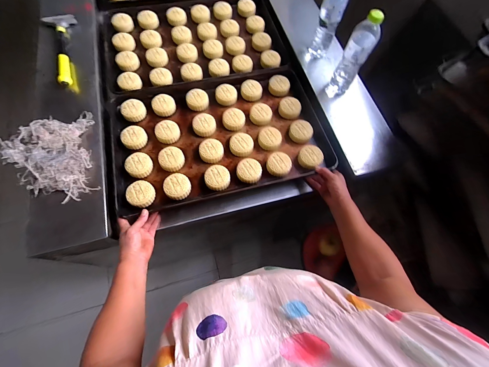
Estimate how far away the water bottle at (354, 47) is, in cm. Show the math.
Edges: (380, 10), (329, 97)
Physical span ~ 28.1 cm
Span in pixels = sqrt((380 - 329)**2 + (97 - 10)**2) = 101 px
Focal length ~ 240 px
Depth = focal length * physical span / span in pixels = 240 * 28.1 / 101 = 66.8 cm
